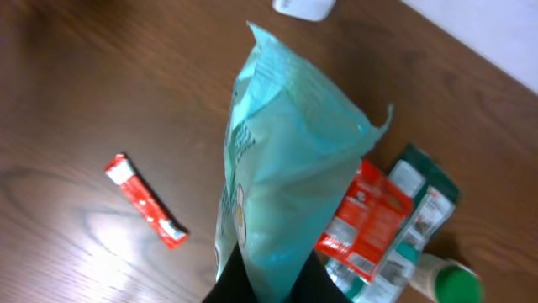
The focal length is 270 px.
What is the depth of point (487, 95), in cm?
52.3
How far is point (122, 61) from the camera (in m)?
0.406
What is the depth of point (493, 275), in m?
0.513
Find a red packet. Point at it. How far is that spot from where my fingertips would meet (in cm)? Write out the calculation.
Where the fingertips would meet: pixel (266, 250), depth ≈ 9.5 cm
Red packet: pixel (120, 171), depth ≈ 39.5 cm
Ahead = object depth - fingertip depth = 39.5 - 9.5 = 30.0 cm
Right of the fingertips ≈ -21.2 cm
Down from the fingertips ≈ -0.5 cm
Total distance = √(ahead² + right² + down²) = √(30.0² + (-21.2)² + (-0.5)²) = 36.7 cm
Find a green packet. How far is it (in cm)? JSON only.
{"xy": [417, 176], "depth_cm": 47.6}
